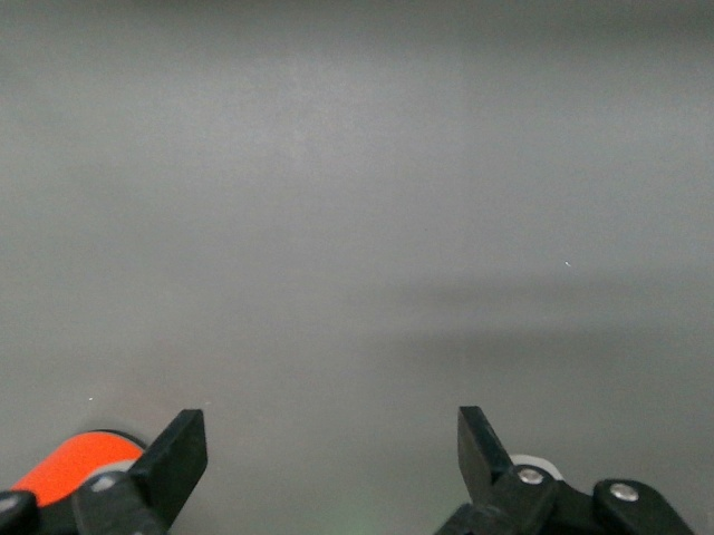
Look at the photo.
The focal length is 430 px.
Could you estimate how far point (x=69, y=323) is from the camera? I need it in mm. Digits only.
641
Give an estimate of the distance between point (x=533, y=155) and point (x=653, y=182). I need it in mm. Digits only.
153
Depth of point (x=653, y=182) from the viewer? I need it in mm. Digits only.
539
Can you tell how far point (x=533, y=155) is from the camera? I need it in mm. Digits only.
544
